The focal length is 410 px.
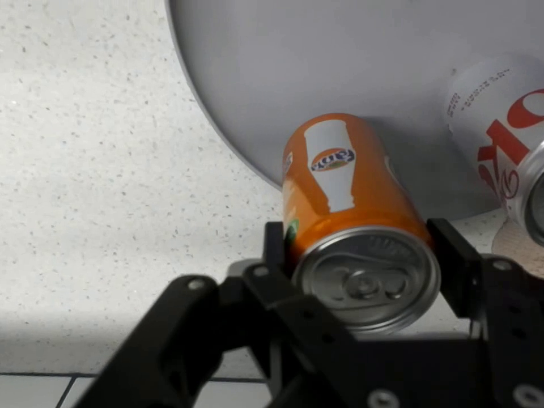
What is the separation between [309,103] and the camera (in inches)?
9.59

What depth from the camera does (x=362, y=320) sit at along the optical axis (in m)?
0.153

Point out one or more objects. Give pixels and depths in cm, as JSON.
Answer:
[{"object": "orange Fanta can", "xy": [345, 164], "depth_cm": 17.0}, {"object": "silver can", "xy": [526, 130], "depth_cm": 15.7}]

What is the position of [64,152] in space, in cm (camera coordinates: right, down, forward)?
(-13.9, -3.4, 28.0)

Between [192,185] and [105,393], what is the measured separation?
0.212 meters

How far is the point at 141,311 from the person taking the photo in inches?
13.88

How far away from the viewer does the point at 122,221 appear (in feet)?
1.003

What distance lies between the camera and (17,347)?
1.282 feet

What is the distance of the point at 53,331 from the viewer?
375mm

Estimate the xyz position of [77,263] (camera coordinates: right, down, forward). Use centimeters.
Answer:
(-15.3, 4.7, 33.0)

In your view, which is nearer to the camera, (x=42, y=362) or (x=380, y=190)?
(x=380, y=190)

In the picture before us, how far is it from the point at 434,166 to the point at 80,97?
22.4 cm

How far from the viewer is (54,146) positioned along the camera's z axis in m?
0.278

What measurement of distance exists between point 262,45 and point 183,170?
3.89 inches

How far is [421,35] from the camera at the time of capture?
0.220m

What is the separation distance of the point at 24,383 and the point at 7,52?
316mm

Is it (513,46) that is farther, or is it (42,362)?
(42,362)

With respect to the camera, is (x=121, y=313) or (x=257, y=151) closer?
(x=257, y=151)
